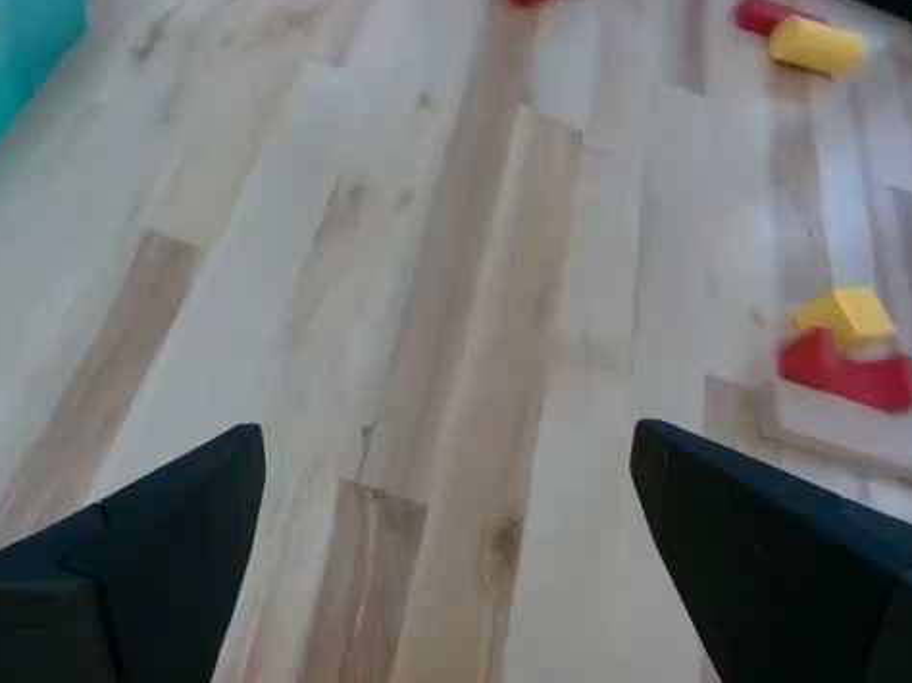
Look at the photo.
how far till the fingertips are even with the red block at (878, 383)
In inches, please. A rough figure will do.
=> approx. 8 in
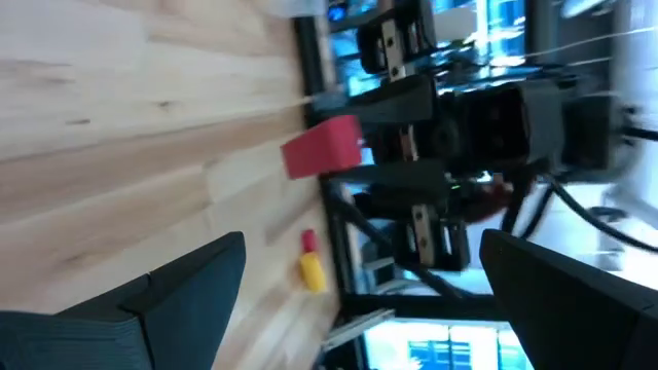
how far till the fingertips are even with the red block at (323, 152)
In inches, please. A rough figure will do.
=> approx. 3 in
